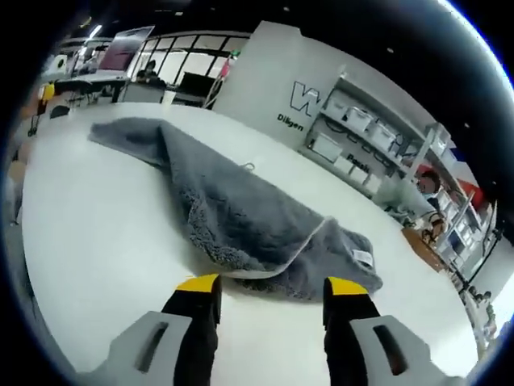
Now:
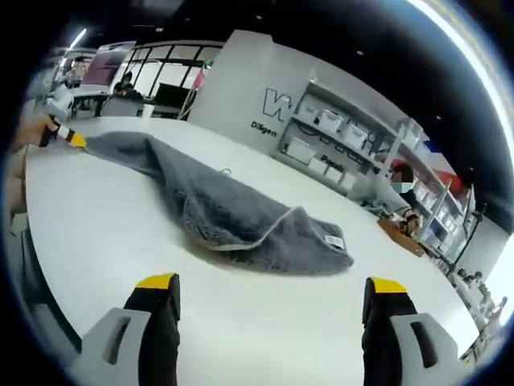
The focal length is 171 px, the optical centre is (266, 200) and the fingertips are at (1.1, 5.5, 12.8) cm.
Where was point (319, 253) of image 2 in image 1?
[348, 275]
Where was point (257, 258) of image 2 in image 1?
[279, 286]
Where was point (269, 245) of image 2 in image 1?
[296, 269]
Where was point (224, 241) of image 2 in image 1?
[239, 265]
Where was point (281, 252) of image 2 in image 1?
[307, 276]
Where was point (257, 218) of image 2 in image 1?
[281, 227]
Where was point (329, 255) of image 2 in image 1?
[358, 277]
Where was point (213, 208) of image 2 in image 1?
[229, 215]
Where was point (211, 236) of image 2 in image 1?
[221, 259]
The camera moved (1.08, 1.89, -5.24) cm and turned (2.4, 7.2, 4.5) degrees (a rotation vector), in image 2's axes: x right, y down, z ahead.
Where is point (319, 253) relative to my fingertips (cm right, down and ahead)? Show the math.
Match in image 1: (348, 275)
Lens distortion: too large to triangulate
Estimated depth ≈ 28.4 cm
Right of the camera ≈ 9.5 cm
Down from the camera ≈ 9.5 cm
From the fingertips = (right, down, depth) - fingertips = (9.5, 9.5, 28.4) - (1.1, 5.5, 12.8) = (8.4, 4.0, 15.6) cm
Is that point where the fingertips would close? no
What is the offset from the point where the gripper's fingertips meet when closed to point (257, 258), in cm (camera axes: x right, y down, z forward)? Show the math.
Match in image 1: (279, 286)
Lens distortion: too large to triangulate
Estimated depth ≈ 20.4 cm
Right of the camera ≈ -1.1 cm
Down from the camera ≈ 7.3 cm
From the fingertips = (right, down, depth) - fingertips = (-1.1, 7.3, 20.4) - (1.1, 5.5, 12.8) = (-2.2, 1.8, 7.6) cm
Is that point where the fingertips would close? no
